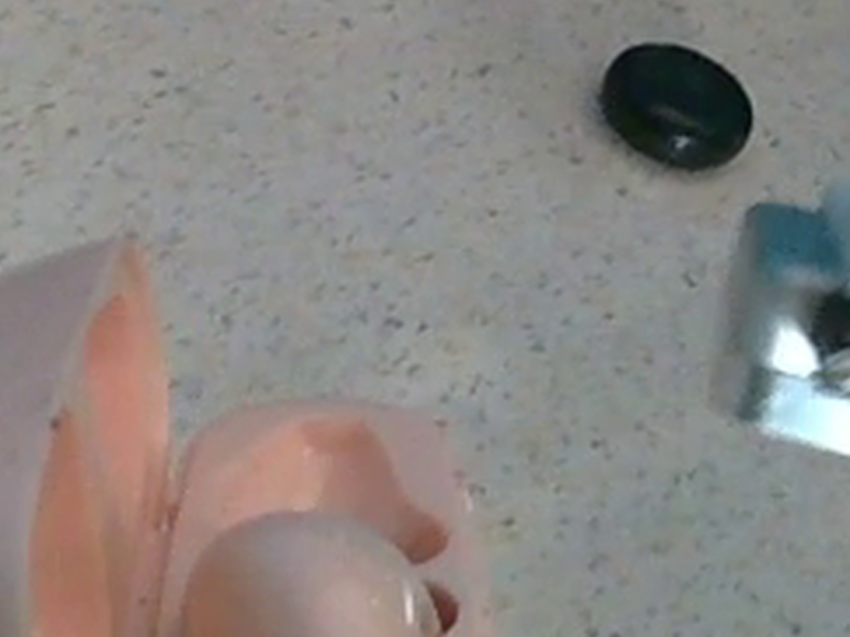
From the camera, which is not to the right of the other, the black puck or the seated earbud at 313,624?

The seated earbud.

If someone said the black puck is to the right of the seated earbud at 313,624 in this photo, would they be wrong?

No.

Would making a life-size cutout of the black puck as large as the seated earbud at 313,624 really is require scaling it down?

Yes.

Claim one: the black puck is bigger than the seated earbud at 313,624. Claim two: the seated earbud at 313,624 is bigger than the black puck. Which claim is true, claim one or claim two?

Claim one.

With view-space z negative in front of the camera, would the black puck or the seated earbud at 313,624 have a z of smaller magnitude? Answer the seated earbud at 313,624 or the black puck.

The seated earbud.

